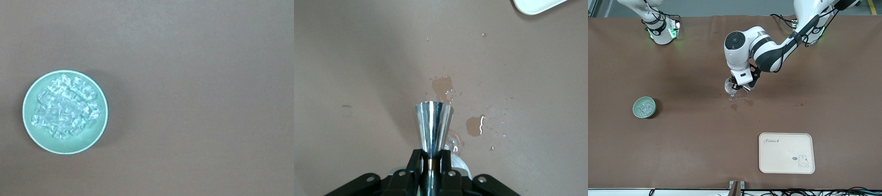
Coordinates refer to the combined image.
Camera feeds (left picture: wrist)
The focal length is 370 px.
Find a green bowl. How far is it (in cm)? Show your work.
Position in the image: (65, 113)
Edges: (22, 112), (107, 112)
Apparent size = 107 - 22 = 85 px
Real size: about 13.6 cm
Distance from the camera = focal length * real size / apparent size = 370 * 13.6 / 85 = 59.2 cm
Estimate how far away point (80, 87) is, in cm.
59.4
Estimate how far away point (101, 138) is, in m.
0.63
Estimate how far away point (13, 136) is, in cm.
63.5
